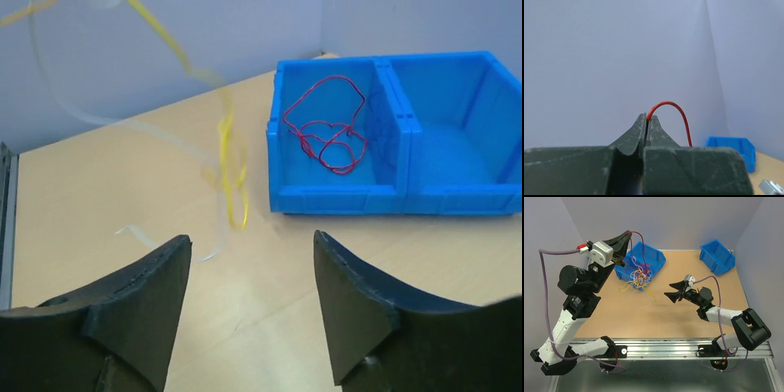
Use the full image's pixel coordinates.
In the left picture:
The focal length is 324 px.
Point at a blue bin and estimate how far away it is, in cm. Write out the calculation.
Position in the image: (342, 198)
Opposite edges: (267, 135), (409, 135)
Size in pixels = 409 - 267 = 142 px
Real size ~ 14.9 cm
Depth = focal length * real size / size in pixels = 324 * 14.9 / 142 = 34.0 cm
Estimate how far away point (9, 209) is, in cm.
47.1
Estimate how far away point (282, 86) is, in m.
0.45
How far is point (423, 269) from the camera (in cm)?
34.1
